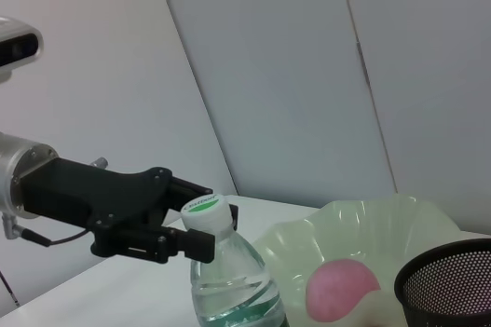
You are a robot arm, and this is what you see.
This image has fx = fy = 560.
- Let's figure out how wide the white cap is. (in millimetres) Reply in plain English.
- The breadth of the white cap is about 31mm.
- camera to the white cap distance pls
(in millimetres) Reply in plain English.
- The distance between the lens and the white cap is 361mm.
